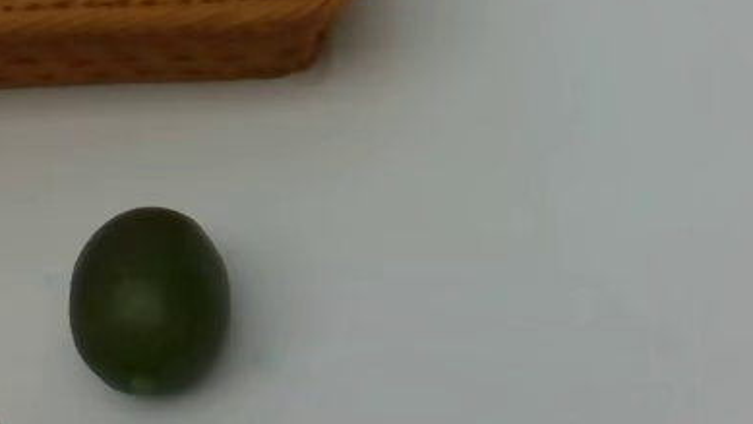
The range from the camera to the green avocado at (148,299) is 40.8cm.
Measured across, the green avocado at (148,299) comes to 5.7cm.
